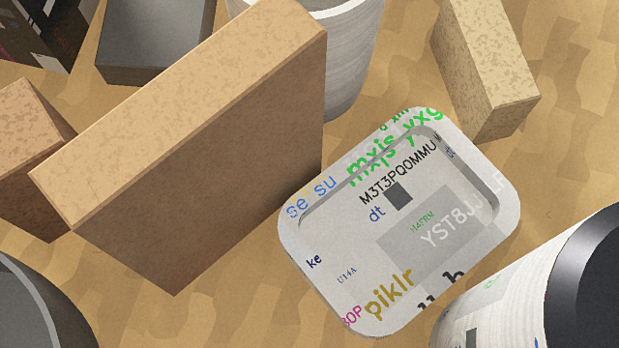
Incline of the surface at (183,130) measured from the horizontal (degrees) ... 0
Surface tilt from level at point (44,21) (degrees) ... 90
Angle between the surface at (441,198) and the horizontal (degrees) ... 0
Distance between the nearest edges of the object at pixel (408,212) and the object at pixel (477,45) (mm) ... 5
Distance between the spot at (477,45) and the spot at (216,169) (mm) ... 116
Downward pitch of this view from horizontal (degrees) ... 72
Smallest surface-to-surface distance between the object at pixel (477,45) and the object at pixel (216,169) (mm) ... 62
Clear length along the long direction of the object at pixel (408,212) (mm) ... 67
